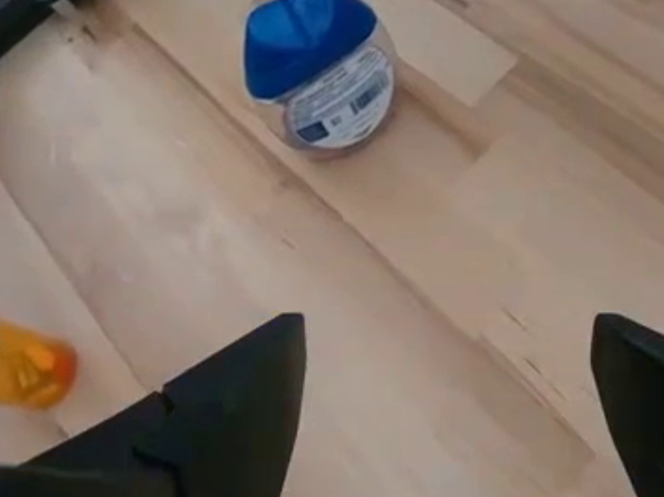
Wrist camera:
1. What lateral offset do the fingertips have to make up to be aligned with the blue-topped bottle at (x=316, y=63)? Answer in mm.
Around 47 mm to the left.
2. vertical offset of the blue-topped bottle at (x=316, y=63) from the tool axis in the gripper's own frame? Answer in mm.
Go 30 mm up.
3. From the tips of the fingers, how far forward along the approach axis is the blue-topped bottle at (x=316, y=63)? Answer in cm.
19.2 cm.
